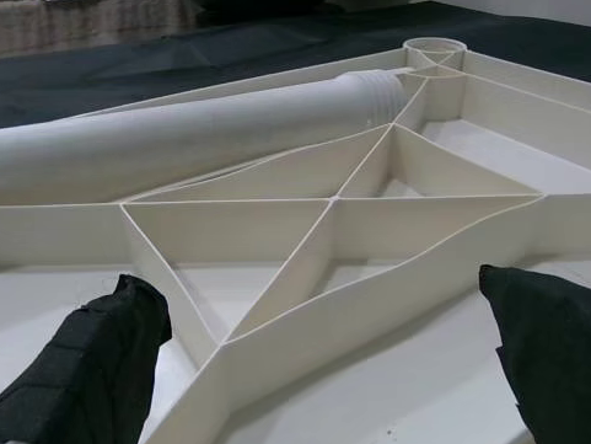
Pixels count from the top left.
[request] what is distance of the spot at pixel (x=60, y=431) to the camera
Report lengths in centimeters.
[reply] 6.1
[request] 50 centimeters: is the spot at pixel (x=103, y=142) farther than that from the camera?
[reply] no
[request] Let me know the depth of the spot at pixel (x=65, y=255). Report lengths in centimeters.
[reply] 22.9
